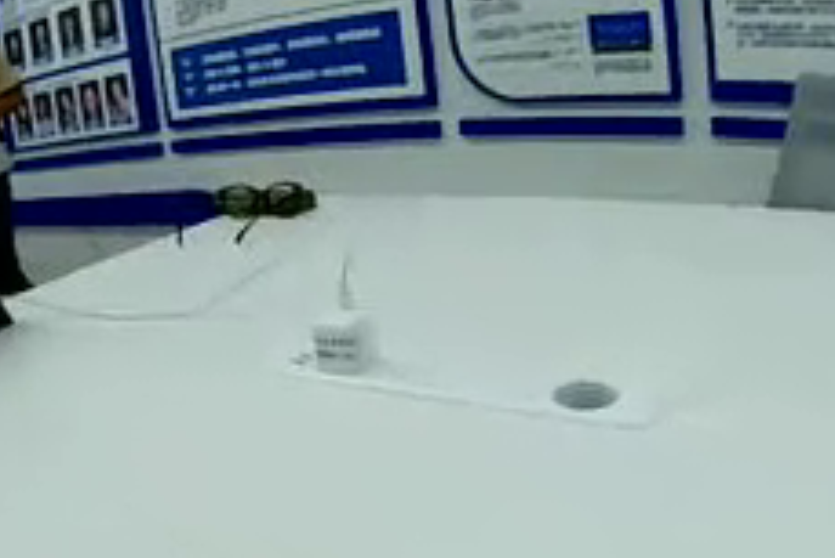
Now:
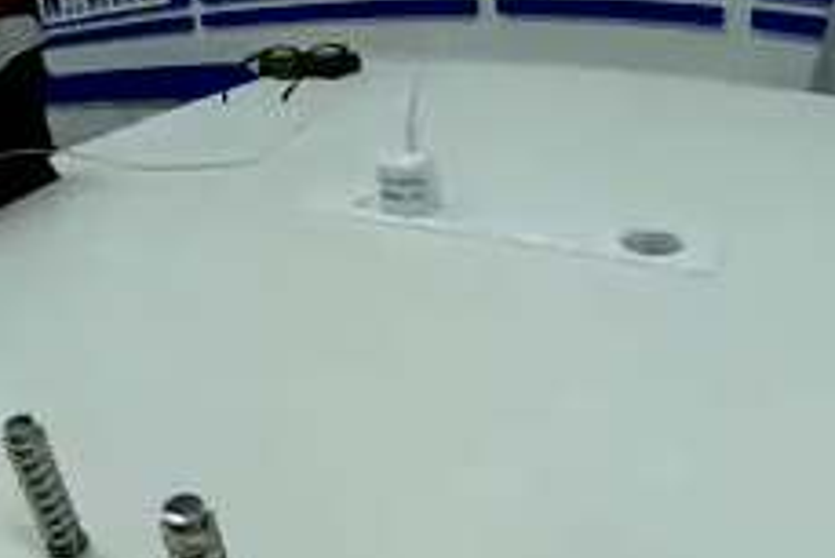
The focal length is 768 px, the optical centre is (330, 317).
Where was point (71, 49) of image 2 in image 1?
[41, 173]
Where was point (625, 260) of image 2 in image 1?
[559, 417]
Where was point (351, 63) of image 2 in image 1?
[307, 202]
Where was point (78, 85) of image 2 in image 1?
[47, 209]
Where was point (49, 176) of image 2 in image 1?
[2, 321]
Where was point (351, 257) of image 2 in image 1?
[285, 420]
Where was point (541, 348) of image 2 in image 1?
[463, 519]
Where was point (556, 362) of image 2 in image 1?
[476, 535]
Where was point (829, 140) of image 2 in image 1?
[781, 260]
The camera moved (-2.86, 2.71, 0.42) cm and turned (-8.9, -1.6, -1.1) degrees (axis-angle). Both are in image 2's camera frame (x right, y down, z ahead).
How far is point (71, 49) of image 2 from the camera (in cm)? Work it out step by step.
Same point in image 1: (41, 173)
Lens distortion: too large to triangulate
Depth by eye ≈ 352.0 cm
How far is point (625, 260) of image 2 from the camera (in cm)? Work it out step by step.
Same point in image 1: (559, 417)
Lens distortion: too large to triangulate
Depth by eye ≈ 43.1 cm
